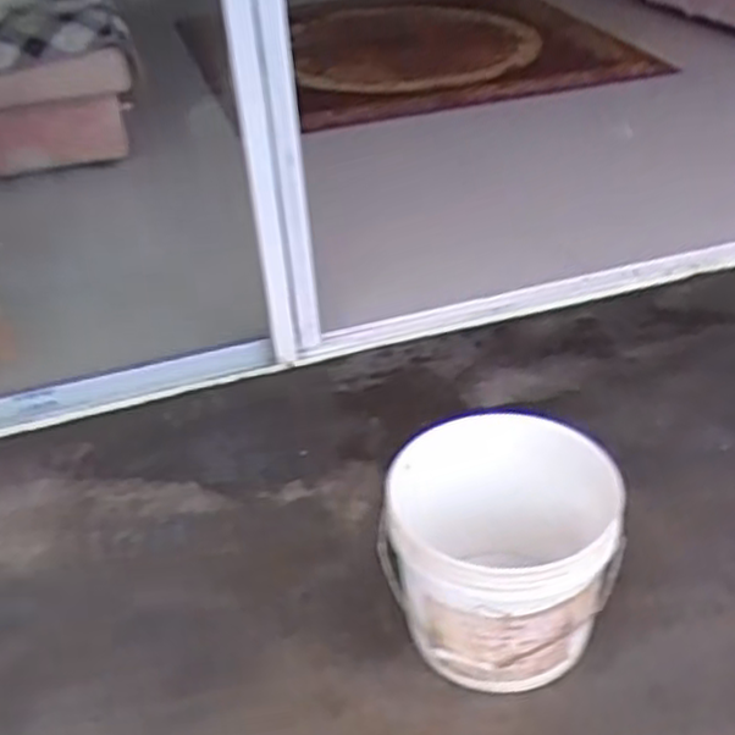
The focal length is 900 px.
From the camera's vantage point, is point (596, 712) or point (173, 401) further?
point (173, 401)

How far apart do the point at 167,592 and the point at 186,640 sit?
113 millimetres

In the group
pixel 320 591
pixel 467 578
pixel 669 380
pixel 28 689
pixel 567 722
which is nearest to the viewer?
pixel 467 578

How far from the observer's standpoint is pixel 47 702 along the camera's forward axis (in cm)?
132.2

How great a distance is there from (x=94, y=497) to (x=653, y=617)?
3.441ft

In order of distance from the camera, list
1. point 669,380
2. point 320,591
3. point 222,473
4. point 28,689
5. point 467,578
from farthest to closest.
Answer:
point 669,380
point 222,473
point 320,591
point 28,689
point 467,578

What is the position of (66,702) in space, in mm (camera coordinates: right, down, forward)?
(-449, 501, 1319)

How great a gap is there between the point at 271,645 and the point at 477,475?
17.48 inches

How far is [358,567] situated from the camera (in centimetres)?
153.2

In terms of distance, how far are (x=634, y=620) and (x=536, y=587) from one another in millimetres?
321

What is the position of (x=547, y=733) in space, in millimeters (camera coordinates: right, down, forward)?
(252, 513, 1217)

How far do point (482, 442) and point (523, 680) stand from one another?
34.9 centimetres

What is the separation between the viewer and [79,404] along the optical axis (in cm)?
202.9

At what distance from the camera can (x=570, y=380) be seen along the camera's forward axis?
1971 mm

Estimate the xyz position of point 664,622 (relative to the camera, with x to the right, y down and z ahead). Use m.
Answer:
(0.462, 0.396, 1.357)

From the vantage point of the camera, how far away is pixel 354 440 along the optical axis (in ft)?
6.053

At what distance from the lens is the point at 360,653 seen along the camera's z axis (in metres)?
1.358

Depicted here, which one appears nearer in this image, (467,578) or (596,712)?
(467,578)

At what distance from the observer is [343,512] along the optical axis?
165.2cm

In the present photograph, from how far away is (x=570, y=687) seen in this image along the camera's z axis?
127.1cm

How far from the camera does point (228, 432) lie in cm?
187.0

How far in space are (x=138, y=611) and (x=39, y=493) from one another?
40.1 centimetres

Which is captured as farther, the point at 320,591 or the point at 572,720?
the point at 320,591
